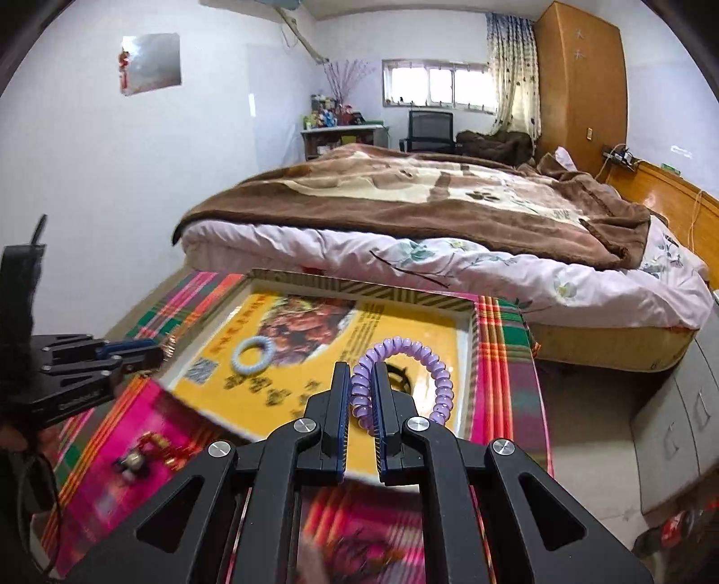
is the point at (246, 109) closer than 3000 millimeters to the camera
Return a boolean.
True
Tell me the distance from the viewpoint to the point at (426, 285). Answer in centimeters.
I'd estimate 58.5 centimeters.
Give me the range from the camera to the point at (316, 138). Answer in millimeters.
I'd say 2352 millimeters.
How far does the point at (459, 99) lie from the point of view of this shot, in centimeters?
Depth: 202.5 centimeters.
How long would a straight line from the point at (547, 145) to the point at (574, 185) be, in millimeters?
Approximately 921 millimeters.
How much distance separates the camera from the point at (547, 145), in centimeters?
About 160.1 centimeters.
